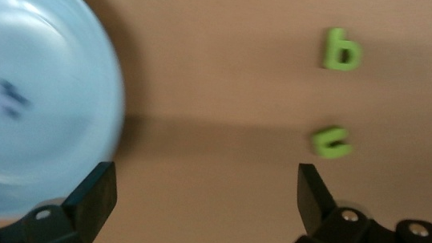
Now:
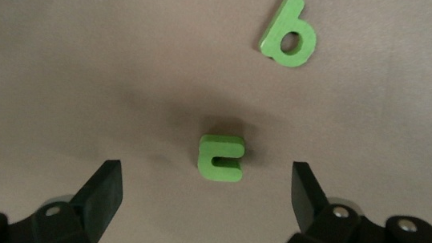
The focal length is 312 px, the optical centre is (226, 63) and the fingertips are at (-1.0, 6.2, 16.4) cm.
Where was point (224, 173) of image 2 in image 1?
[337, 151]
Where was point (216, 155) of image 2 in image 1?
[326, 142]
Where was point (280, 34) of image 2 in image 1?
[336, 53]
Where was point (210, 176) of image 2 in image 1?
[328, 156]
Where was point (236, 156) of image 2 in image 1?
[339, 137]
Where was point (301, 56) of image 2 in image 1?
[356, 61]
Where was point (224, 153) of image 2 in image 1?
[330, 139]
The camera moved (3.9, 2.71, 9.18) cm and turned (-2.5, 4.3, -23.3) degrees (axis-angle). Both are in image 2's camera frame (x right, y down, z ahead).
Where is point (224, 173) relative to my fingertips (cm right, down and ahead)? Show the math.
Match in image 1: (337, 151)
Lens distortion: small
With the camera's turn undone = (337, 151) rotated by (2.5, -4.3, 23.3) degrees = (271, 166)
Parallax in x = 271 - 224 = 47 px
Pixels from centre = 271 - 226 = 45 px
Depth = (focal length * move right - pixels from centre * move ahead) / parallax = (312 * 3.9 - 45 * 9.18) / 47 = (1216.8 - 413.1) / 47 = 803.7 / 47 = 17.1 cm
Right of the camera = (x - centre x) * depth / focal length = (224 - 226) * 17.1 / 312 = -0.1 cm
Down from the camera = (y - centre y) * depth / focal length = (173 - 63) * 17.1 / 312 = 6.0 cm
From the fingertips = (right, down, depth) - fingertips = (-0.1, 6.0, 17.1) - (-1.0, 6.2, 16.4) = (0.9, -0.2, 0.7) cm
Between the fingers? maybe
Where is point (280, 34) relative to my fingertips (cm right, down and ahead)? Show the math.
Match in image 1: (336, 53)
Lens distortion: small
With the camera's turn undone = (336, 53) rotated by (2.5, -4.3, 23.3) degrees = (309, 79)
Parallax in y = 79 - 34 = 45 px
Pixels from centre = 79 - 63 = 16 px
Depth = (focal length * move down - pixels from centre * move ahead) / parallax = (312 * 2.71 - 16 * 9.18) / 45 = (845.52 - 146.88) / 45 = 698.64 / 45 = 15.5 cm
Right of the camera = (x - centre x) * depth / focal length = (280 - 226) * 15.5 / 312 = 2.7 cm
Down from the camera = (y - centre y) * depth / focal length = (34 - 63) * 15.5 / 312 = -1.4 cm
From the fingertips = (right, down, depth) - fingertips = (2.7, -1.4, 15.5) - (-1.0, 6.2, 16.4) = (3.7, -7.6, -0.9) cm
Between the fingers? no
